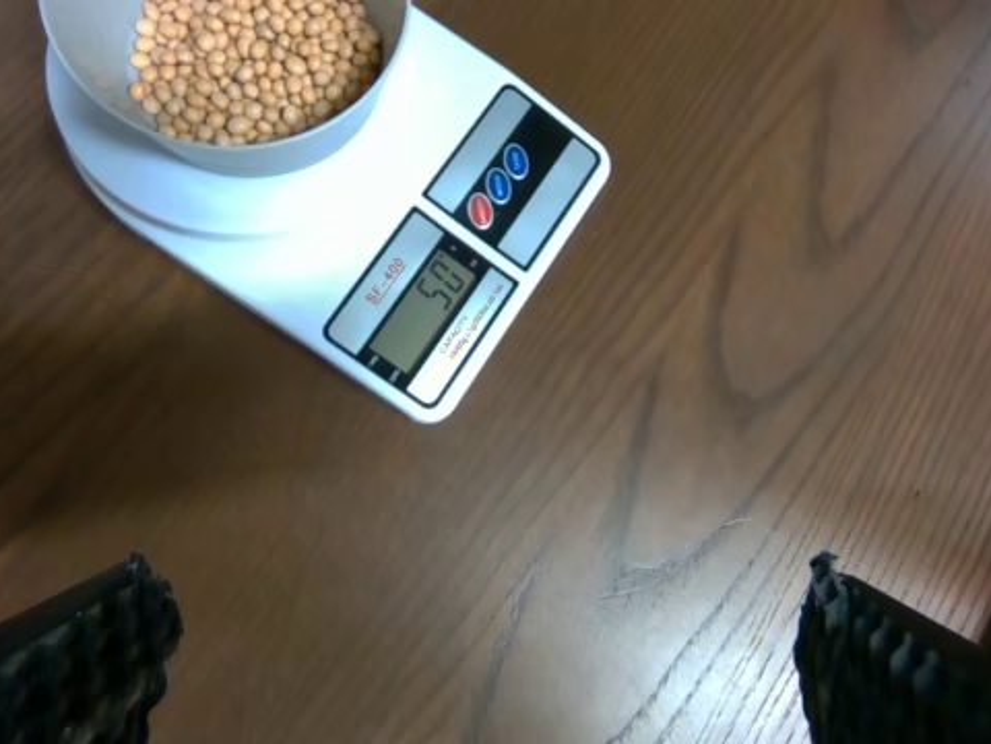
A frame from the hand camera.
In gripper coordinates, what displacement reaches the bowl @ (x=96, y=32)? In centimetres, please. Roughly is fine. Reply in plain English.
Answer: The TCP reaches the bowl @ (x=96, y=32) after a tool-frame translation of 14 centimetres to the left, 8 centimetres up and 19 centimetres forward.
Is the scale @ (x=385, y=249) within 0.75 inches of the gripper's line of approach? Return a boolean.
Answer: False
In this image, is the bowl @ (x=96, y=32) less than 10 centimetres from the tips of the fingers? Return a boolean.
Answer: False
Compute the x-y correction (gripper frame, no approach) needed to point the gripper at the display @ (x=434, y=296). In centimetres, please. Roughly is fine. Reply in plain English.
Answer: In the gripper frame, pointing the fingers straight at the display @ (x=434, y=296) calls for a shift of 2 centimetres to the left and 2 centimetres down.
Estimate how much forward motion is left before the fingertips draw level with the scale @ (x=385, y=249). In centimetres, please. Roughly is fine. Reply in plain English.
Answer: The fingertips would draw even with the scale @ (x=385, y=249) after a forward move of 20 centimetres.
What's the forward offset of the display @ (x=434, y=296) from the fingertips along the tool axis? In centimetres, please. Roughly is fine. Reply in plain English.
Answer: Measured along the approach axis, the fingertips are short of the display @ (x=434, y=296) by 20 centimetres.
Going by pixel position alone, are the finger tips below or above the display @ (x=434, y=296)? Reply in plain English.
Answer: The finger tips appear below the display @ (x=434, y=296) in the photo.
